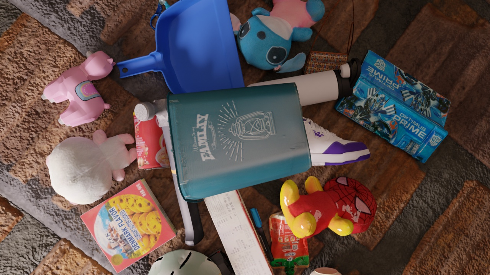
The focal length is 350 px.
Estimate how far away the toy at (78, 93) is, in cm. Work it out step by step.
Edge pixels: (50, 102), (108, 55)
Physical size across the line of sight ≈ 15.5 cm
Size in the image = √((108 − 50)² + (102 − 55)²) = 75 px
Depth = focal length × physical size / size in the image = 350 × 15.5 / 75 = 72.3 cm
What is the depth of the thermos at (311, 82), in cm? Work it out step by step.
Edge pixels: (247, 87), (358, 59)
Physical size across the line of sight ≈ 24.1 cm
Size in the image = √((358 − 247)² + (87 − 59)²) = 114 px
Depth = focal length × physical size / size in the image = 350 × 24.1 / 114 = 74.0 cm
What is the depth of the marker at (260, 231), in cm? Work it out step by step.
Edge pixels: (253, 208), (270, 262)
Physical size across the line of sight ≈ 12.6 cm
Size in the image = √((270 − 253)² + (262 − 208)²) = 57 px
Depth = focal length × physical size / size in the image = 350 × 12.6 / 57 = 77.4 cm
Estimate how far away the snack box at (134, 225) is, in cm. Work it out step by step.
Edge pixels: (98, 245), (161, 206)
Physical size across the line of sight ≈ 15.7 cm
Size in the image = √((161 − 98)² + (245 − 206)²) = 74 px
Depth = focal length × physical size / size in the image = 350 × 15.7 / 74 = 74.3 cm
